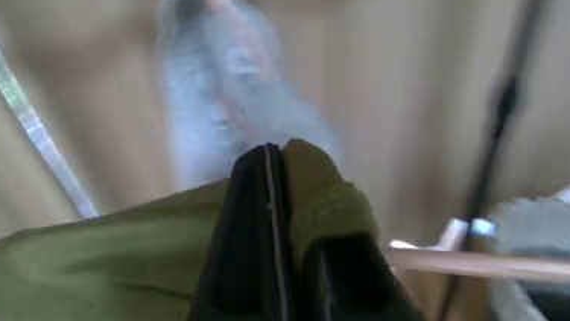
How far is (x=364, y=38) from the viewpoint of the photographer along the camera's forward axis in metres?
0.729

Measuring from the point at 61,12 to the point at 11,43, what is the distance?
0.074 metres

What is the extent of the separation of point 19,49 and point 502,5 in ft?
2.225

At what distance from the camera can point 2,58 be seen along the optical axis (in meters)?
0.585

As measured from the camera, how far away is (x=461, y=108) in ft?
2.947

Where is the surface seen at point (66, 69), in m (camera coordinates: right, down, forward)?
(-0.286, -0.120, 0.626)

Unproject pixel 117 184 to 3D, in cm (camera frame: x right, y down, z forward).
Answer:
(-27.4, 3.9, 78.4)

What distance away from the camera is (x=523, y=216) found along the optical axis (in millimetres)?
912

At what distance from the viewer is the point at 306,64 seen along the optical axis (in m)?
0.729

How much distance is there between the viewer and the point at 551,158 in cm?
109.3

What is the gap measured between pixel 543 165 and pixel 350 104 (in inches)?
21.51

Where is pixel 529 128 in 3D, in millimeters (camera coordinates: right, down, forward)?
(471, -61, 996)

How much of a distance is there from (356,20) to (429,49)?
14.6 centimetres

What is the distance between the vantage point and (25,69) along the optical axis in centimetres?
60.5

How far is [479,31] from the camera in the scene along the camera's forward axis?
787 millimetres

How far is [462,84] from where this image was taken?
857 mm
